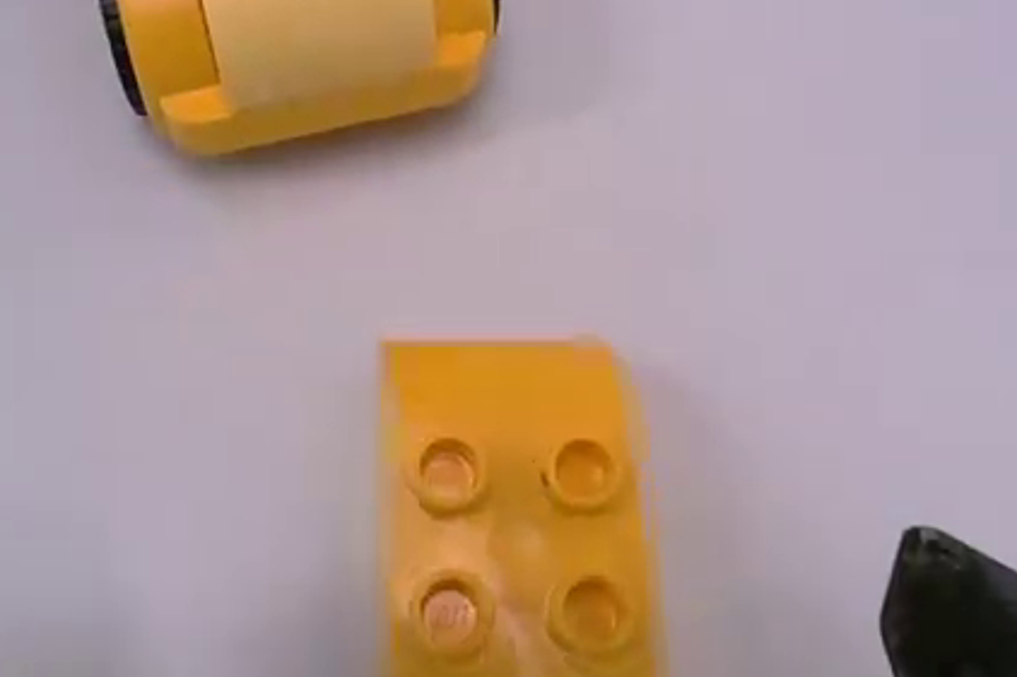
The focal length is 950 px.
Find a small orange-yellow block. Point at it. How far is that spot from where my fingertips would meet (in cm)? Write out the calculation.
Where the fingertips would meet: pixel (429, 588), depth ≈ 9.5 cm
Small orange-yellow block: pixel (516, 620), depth ≈ 10.2 cm
Ahead = object depth - fingertip depth = 10.2 - 9.5 = 0.7 cm
Right of the fingertips ≈ 1.0 cm
Down from the fingertips ≈ 0.6 cm
Distance = √(ahead² + right² + down²) = √(0.7² + 1.0² + 0.6²) = 1.4 cm
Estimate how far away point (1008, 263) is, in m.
0.157
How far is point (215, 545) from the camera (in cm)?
13.3
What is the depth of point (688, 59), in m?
0.174
